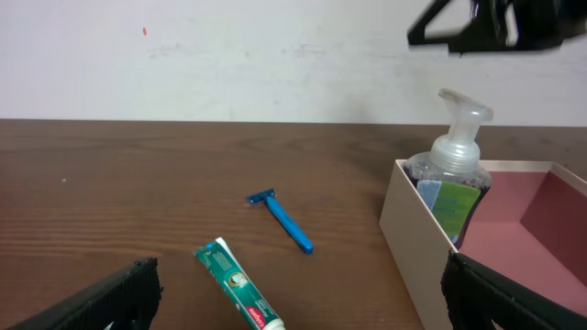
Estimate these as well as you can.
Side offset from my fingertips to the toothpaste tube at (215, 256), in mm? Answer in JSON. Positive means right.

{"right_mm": -80}

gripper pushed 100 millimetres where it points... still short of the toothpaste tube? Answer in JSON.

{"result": true}

